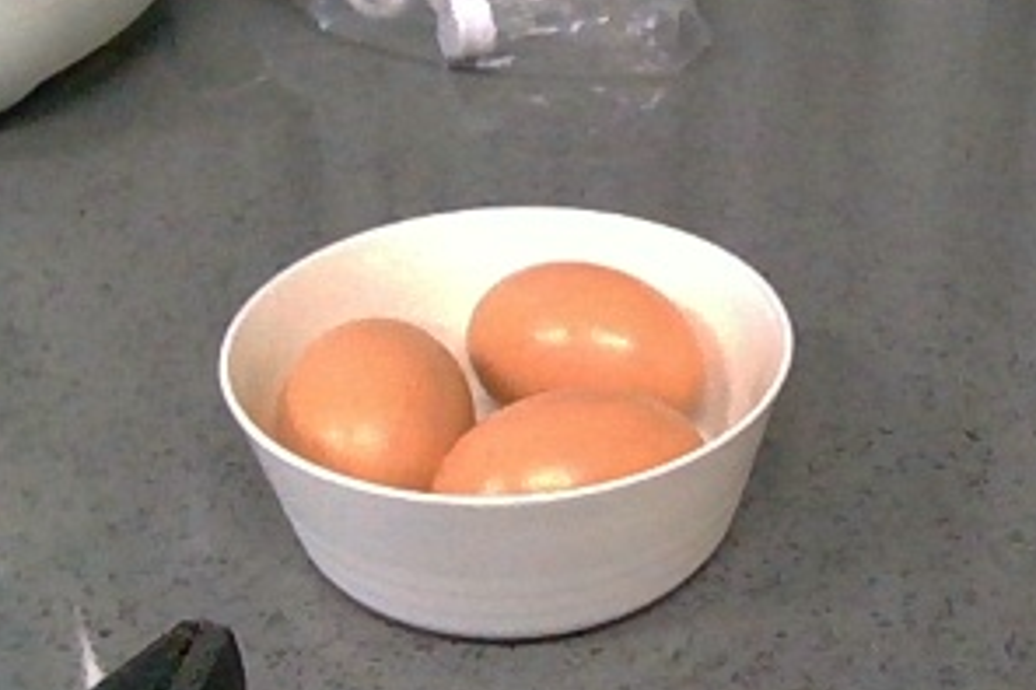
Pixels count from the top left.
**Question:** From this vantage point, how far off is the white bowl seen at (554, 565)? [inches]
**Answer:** Its depth is about 10.2 in.

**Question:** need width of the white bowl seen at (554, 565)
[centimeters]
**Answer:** Somewhere near 10.7 cm.

